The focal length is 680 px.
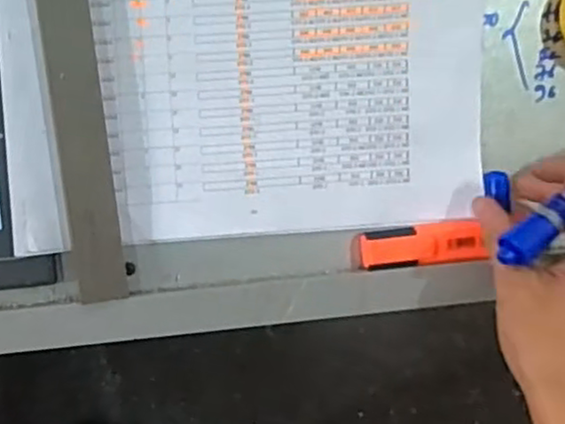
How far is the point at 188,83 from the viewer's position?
425 millimetres

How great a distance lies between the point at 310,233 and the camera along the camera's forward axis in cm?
46.0

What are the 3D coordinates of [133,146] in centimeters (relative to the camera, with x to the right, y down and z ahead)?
(-9.5, -4.2, 42.1)

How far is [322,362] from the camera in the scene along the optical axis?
1.367 m

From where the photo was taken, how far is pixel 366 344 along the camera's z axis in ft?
4.544

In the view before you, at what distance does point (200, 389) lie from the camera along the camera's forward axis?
1.342 metres

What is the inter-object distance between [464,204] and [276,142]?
0.128m

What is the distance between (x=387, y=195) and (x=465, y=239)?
0.183 feet

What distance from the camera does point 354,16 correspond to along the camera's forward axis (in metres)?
0.440

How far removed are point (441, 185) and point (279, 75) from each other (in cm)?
12.8

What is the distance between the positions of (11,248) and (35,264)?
19 mm

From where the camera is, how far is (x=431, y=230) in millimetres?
461

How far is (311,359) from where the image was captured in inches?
53.66

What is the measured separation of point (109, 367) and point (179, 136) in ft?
3.278

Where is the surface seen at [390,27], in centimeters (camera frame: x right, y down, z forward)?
(6.6, -11.7, 44.5)

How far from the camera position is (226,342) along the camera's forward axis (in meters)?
1.356

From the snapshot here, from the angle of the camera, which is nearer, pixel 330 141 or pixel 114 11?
pixel 114 11

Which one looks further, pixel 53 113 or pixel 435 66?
pixel 435 66

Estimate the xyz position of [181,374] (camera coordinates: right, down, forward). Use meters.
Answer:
(-0.202, 0.319, 1.343)

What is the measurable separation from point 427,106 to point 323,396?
3.271ft
